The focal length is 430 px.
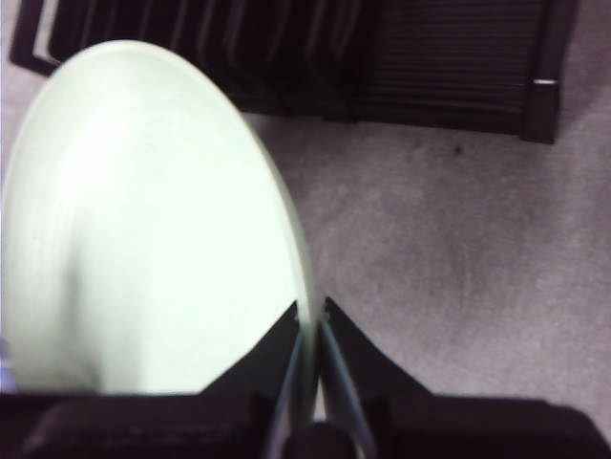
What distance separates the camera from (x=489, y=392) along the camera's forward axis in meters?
0.24

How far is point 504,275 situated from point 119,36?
12.33 inches

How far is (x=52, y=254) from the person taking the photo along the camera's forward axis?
216 millimetres

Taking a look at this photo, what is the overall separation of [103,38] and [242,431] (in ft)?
1.13

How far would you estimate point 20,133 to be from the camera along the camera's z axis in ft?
0.64

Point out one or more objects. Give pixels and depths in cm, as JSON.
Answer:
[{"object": "plate", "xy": [144, 220], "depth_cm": 18.9}, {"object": "rack", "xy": [449, 57], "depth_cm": 25.7}]

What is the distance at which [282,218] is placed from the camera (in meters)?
0.11

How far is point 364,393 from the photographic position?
0.08m

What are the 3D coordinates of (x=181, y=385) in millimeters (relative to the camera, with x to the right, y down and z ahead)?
(-55, 66, 180)

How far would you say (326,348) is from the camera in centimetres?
10.6

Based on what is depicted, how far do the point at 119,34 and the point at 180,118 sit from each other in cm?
21.3

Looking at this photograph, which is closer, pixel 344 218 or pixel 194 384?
pixel 194 384

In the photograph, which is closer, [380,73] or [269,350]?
[269,350]

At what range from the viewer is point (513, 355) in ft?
0.76

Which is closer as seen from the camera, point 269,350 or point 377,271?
point 269,350

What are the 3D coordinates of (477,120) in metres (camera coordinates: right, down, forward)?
(0.091, -0.060, 0.239)

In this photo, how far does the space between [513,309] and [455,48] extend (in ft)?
0.50

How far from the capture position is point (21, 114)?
0.50 metres
